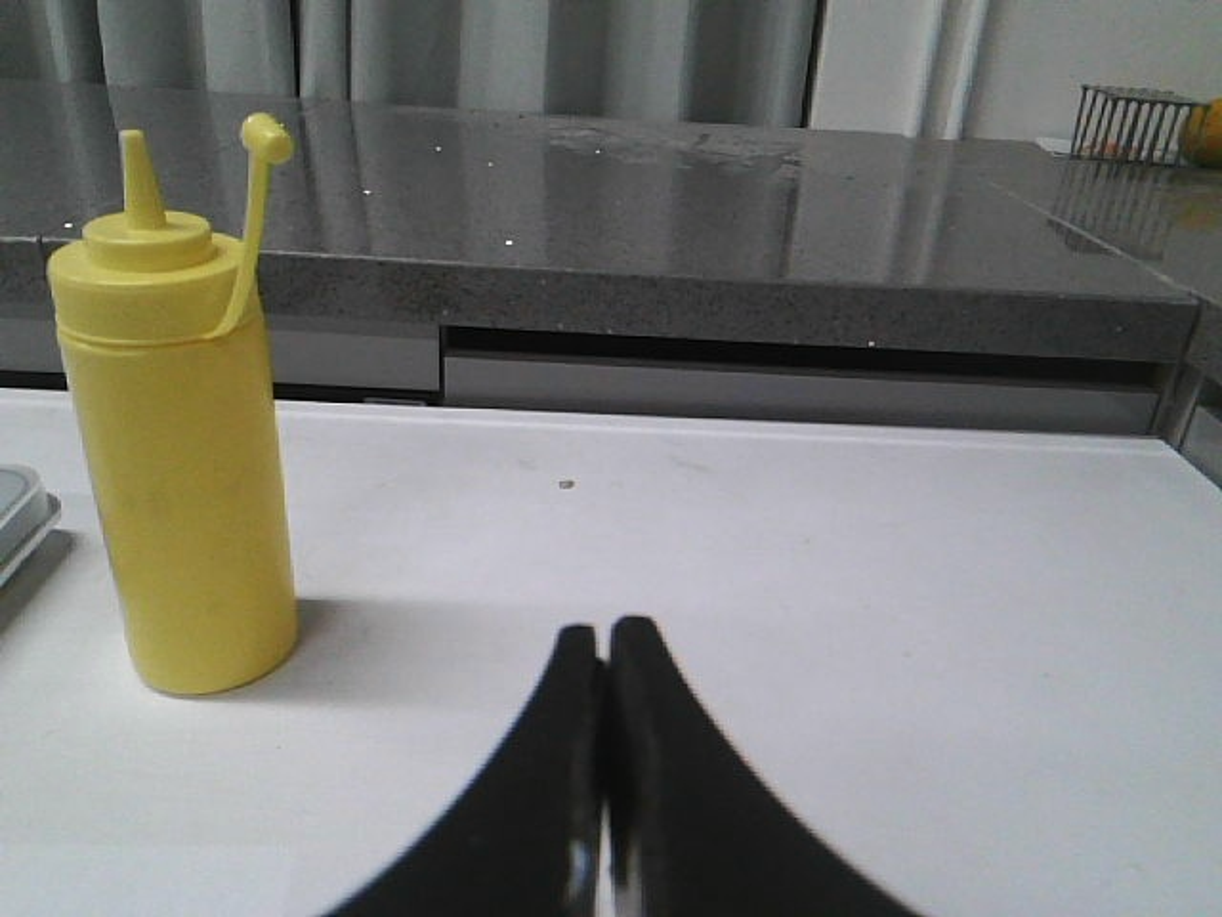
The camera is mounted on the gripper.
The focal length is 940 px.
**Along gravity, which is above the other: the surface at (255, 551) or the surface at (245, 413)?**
the surface at (245, 413)

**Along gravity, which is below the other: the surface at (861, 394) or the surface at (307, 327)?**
the surface at (861, 394)

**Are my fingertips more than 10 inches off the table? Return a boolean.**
false

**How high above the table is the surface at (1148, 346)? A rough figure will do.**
about 3 inches

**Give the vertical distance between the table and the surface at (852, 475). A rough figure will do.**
about 0 inches

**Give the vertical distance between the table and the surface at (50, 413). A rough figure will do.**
about 0 inches

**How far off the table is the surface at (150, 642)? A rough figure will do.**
about 1 inch

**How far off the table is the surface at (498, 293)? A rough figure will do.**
about 3 inches

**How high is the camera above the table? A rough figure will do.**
about 10 inches

